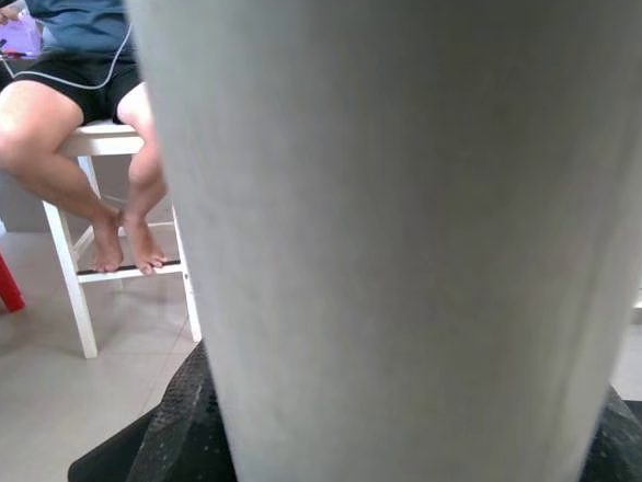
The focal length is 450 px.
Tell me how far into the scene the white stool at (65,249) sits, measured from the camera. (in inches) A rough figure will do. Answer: Close to 44 in.
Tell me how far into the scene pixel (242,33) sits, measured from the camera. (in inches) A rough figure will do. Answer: Close to 2 in.
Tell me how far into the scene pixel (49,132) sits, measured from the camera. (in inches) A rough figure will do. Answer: Close to 38 in.
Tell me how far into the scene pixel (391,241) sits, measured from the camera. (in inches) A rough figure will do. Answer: Close to 2 in.
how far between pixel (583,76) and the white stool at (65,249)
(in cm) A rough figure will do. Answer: Just about 127 cm.
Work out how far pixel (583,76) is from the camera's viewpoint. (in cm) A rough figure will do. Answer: About 4 cm.
